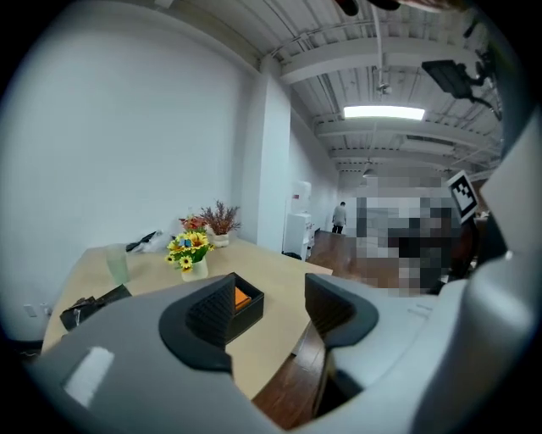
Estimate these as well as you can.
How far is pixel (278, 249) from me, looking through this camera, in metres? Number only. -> 1.58
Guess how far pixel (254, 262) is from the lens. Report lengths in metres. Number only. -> 0.60
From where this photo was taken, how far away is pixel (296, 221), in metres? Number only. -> 1.71
